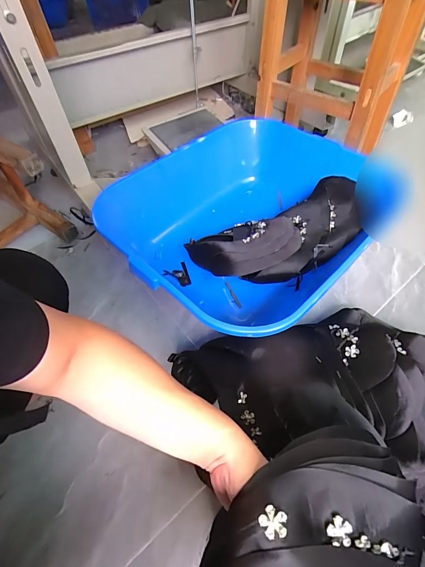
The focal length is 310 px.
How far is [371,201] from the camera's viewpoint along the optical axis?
718 mm

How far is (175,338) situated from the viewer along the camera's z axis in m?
0.675

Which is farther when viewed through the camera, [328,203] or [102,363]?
[328,203]

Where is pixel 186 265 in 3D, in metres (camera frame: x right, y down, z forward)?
(-0.064, -0.046, 0.788)

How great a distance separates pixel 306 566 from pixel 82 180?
784 mm

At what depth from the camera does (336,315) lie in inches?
25.01

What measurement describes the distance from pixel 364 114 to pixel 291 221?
28.9 centimetres

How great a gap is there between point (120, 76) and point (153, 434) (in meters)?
1.124

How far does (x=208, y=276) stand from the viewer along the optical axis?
2.455 ft

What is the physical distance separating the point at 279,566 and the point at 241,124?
2.930ft

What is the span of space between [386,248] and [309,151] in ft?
1.124

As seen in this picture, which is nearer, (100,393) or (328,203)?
(100,393)

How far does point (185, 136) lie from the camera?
93.7 centimetres

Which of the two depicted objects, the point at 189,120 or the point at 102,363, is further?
the point at 189,120

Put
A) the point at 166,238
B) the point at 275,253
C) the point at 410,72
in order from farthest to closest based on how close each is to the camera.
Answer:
the point at 410,72 → the point at 166,238 → the point at 275,253

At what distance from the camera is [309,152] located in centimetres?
87.4

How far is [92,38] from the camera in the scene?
1368 mm

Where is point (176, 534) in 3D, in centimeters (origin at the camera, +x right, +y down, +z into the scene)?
(-5.4, 37.5, 48.1)

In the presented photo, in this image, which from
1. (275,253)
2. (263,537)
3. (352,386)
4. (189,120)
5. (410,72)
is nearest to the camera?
(263,537)

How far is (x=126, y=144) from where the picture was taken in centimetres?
109.5

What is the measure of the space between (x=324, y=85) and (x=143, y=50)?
654 millimetres

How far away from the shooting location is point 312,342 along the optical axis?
527 mm

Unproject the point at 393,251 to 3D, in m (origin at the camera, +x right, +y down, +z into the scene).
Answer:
(0.452, -0.081, 0.767)
